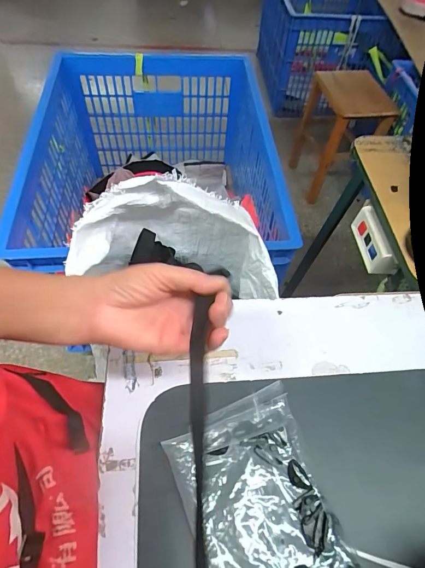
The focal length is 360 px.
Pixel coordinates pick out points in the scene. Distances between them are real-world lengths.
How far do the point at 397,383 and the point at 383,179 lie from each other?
358mm

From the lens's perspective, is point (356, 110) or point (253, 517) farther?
point (356, 110)

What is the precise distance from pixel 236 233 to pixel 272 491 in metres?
0.403

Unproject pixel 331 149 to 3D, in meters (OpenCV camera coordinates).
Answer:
(0.468, -0.528, 1.400)

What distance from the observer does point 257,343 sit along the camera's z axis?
440 mm

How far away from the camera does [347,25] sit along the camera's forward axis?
1746mm

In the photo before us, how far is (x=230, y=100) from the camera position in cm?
127.4

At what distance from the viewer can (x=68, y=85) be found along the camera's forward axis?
111.2 cm

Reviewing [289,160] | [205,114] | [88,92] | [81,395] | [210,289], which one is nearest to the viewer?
[210,289]

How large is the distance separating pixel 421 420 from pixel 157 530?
30.8 cm

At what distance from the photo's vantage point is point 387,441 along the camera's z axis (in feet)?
1.290

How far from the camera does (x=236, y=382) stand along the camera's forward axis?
41.3 centimetres

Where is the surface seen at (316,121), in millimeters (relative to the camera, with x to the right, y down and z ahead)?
(441, -693, 1521)

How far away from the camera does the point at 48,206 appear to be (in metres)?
0.938

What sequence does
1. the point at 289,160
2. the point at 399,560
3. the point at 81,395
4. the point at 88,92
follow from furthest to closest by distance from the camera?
1. the point at 289,160
2. the point at 88,92
3. the point at 81,395
4. the point at 399,560

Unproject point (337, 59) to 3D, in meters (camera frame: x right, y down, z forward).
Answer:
(0.609, -1.094, 1.740)

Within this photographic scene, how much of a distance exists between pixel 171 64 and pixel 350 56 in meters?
1.094

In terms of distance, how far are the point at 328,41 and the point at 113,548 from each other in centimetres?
219.0

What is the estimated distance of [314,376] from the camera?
42.1 centimetres

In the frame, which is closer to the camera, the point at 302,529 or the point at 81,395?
the point at 302,529

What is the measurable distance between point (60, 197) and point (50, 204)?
8.9 cm

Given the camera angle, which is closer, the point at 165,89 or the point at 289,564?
the point at 289,564

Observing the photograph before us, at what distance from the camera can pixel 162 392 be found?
401 mm
